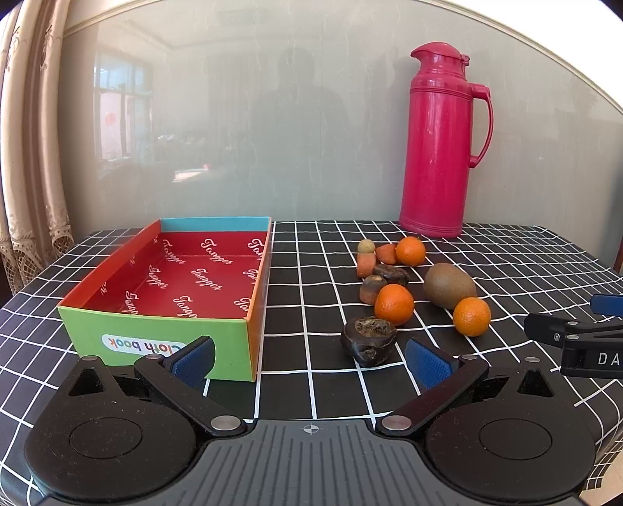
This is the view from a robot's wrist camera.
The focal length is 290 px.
Operator: I'd like to know the width of the dark wrinkled fruit. (Unit: centimeters)
Robot: 4.3
Operator: Which sits closer to the camera, the tall pink thermos or the open colourful box, in this frame?
Robot: open colourful box
Operator: Which is farther from the spot the photo was taken from, the brown kiwi or the dark wrinkled fruit?
Robot: brown kiwi
